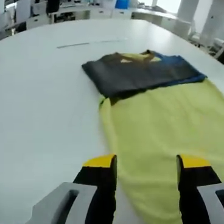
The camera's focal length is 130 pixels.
The surface at [187, 27]: less than 40 inches from camera? Reply YES or NO.

NO.

Give me the depth of the folded garment seen at [137, 74]. Roughly is fine. Say it as you would aloud.

Eleven inches.

I'd like the distance from the camera to the surface at [146, 142]. Roughly is fine. Say it as you would aloud.

Seven inches.

If I'm looking through this camera, how far away is the surface at [164, 200]? Roughly is fine. Say it as you would aloud.

Five inches.

Of the surface at [173, 4] and the yellow template sheet seen at [183, 128], which has the smaller depth?

The yellow template sheet seen at [183, 128].

Between the surface at [146, 142] and the yellow template sheet seen at [183, 128], how far is it? Roughly is fine. Say it as you would aloud.

Three inches.

I'm checking: the surface at [173, 122] further than 20 inches from the camera? Reply YES or NO.

NO.

Depth reading at the surface at [154, 167]? Roughly is fine. Say it as you would aloud.

Six inches.

